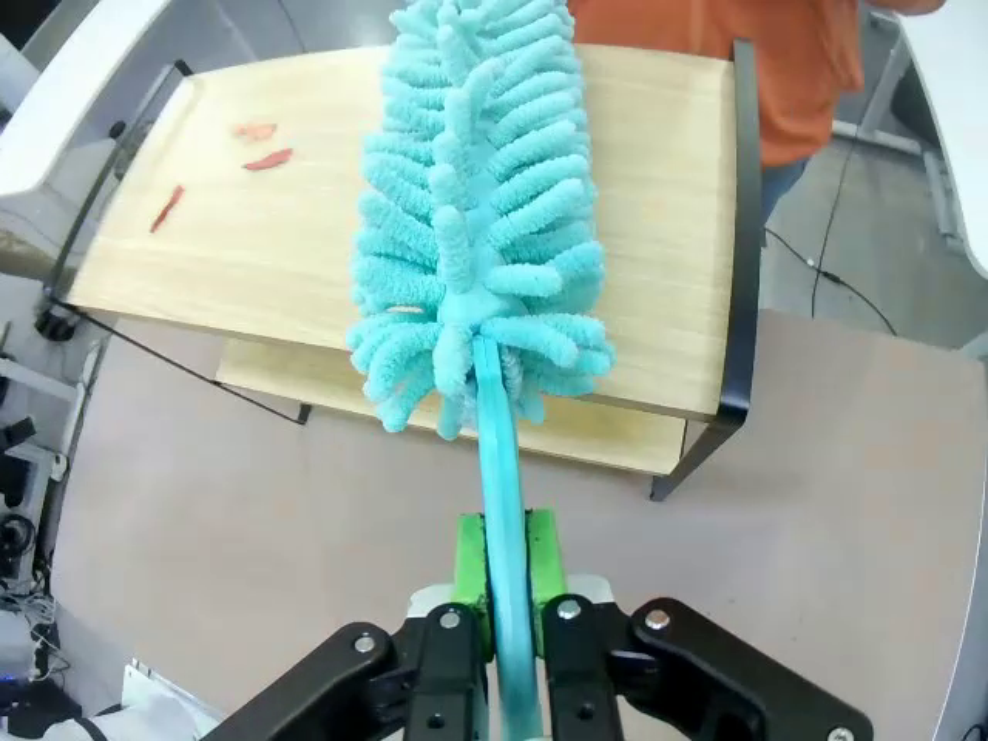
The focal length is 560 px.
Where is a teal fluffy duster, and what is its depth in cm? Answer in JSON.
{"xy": [479, 240], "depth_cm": 16.2}
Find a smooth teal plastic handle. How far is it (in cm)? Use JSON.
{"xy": [496, 420], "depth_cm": 15.0}
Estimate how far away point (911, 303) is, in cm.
128.0
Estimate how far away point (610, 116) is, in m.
0.248
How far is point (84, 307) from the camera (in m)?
0.295
